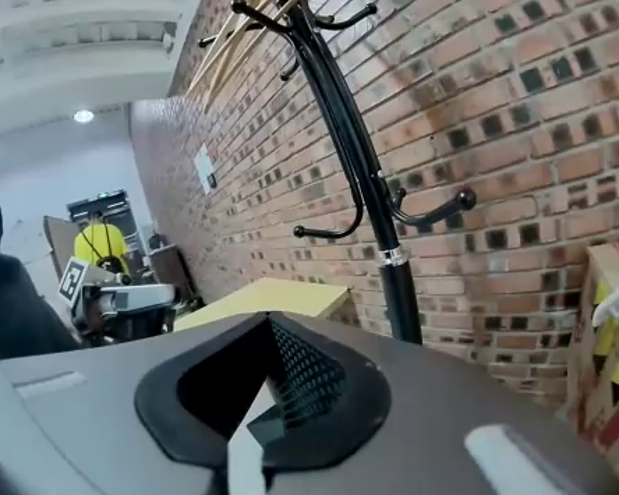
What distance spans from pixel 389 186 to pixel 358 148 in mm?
328

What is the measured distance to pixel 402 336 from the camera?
362 millimetres

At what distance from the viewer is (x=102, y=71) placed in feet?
2.589

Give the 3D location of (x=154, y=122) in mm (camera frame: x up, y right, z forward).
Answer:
(1627, -2010, 1953)

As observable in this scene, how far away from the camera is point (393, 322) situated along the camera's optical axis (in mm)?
364

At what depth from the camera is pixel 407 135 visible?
474 mm

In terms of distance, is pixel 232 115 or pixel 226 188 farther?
pixel 226 188

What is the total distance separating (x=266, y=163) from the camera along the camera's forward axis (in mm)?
868

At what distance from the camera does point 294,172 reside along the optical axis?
30.64 inches

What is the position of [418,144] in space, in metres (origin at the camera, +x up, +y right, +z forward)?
(0.244, 0.281, 0.467)

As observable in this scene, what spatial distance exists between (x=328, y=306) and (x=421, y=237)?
0.379m

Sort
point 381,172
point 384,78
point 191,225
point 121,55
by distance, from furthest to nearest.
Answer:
point 191,225
point 121,55
point 384,78
point 381,172

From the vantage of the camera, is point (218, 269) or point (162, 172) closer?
point (218, 269)

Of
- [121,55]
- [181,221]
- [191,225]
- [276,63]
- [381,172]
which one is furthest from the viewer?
[181,221]

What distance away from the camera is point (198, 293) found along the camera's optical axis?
2.975 metres

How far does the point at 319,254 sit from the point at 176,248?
2.885m

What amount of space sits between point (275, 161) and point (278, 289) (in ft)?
1.971

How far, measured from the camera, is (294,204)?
2.801 feet

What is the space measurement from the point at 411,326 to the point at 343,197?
17.72 inches

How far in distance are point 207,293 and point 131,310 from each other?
2.814m

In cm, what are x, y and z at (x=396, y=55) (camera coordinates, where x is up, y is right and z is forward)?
(45.6, 24.1, 38.4)

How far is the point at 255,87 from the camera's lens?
2.345 ft

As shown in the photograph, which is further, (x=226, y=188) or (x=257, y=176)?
(x=226, y=188)
